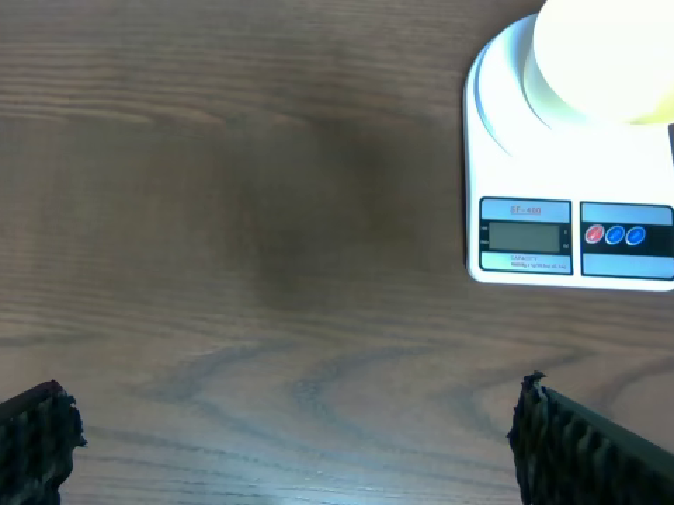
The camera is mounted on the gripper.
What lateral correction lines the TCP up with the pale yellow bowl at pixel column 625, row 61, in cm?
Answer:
24.0 to the right
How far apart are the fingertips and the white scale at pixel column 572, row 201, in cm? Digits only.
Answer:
32.1
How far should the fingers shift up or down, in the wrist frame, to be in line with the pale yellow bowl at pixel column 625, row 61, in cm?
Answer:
5.3 up
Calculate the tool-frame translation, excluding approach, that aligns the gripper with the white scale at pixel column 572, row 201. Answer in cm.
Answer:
20.2 to the right, then 4.0 down
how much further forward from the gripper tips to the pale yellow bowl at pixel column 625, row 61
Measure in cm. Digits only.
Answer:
28.8
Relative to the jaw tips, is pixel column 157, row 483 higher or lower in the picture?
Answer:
lower
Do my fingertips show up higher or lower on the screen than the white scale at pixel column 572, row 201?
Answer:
lower
